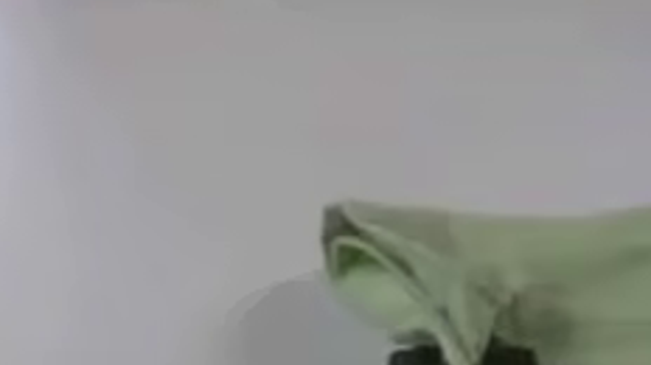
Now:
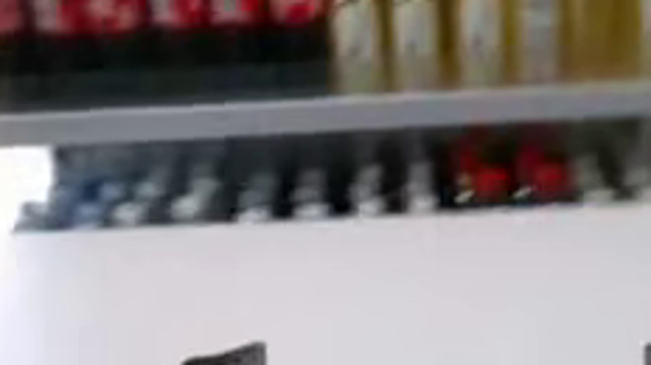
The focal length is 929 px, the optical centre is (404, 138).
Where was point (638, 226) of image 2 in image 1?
out of view
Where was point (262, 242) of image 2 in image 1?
out of view
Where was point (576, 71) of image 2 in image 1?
out of view
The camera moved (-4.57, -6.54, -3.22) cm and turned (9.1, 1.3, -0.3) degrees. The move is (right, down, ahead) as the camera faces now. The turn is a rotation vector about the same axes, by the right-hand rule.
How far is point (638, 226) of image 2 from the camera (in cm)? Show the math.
In image 1: out of view, so can't triangulate
Estimated depth ≈ 55.6 cm
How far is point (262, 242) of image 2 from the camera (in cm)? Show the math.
In image 1: out of view, so can't triangulate
Estimated depth ≈ 56.2 cm
